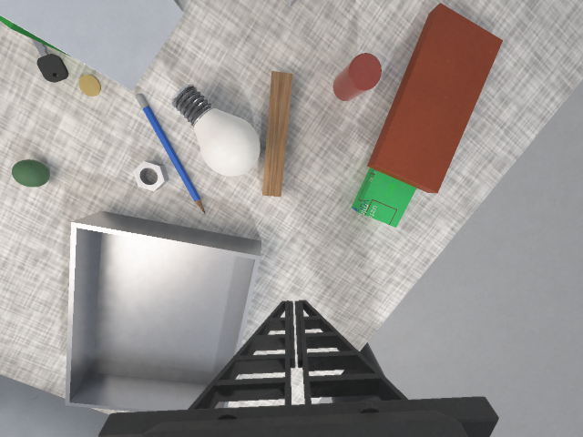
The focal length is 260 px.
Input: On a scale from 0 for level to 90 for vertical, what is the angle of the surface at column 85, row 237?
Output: Roughly 90°.
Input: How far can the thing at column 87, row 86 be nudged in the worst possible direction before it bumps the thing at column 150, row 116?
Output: Roughly 32 mm.
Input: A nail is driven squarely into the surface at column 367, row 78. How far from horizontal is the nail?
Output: Roughly 90°.
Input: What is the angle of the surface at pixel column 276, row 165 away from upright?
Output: Roughly 90°.
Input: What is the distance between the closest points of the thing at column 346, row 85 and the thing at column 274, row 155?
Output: Roughly 41 mm.
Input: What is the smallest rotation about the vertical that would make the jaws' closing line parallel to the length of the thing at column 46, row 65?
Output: Roughly 73°.
